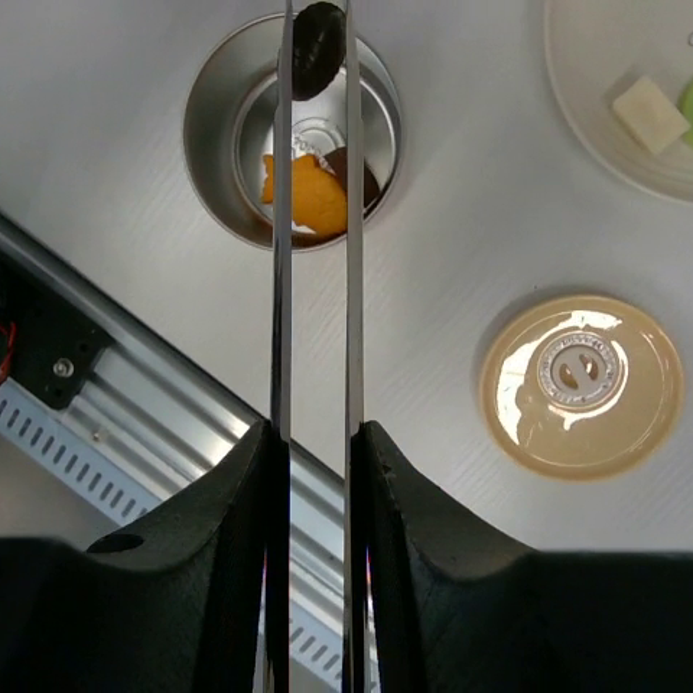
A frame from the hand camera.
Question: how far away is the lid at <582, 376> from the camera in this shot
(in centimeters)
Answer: Seen from the camera, the lid at <582, 376> lies at a depth of 33.2 cm.

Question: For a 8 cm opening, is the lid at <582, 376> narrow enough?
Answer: no

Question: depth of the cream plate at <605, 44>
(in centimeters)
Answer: Seen from the camera, the cream plate at <605, 44> lies at a depth of 29.8 cm.

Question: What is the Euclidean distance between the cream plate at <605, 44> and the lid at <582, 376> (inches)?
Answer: The cream plate at <605, 44> and the lid at <582, 376> sit about 7.1 in from each other.

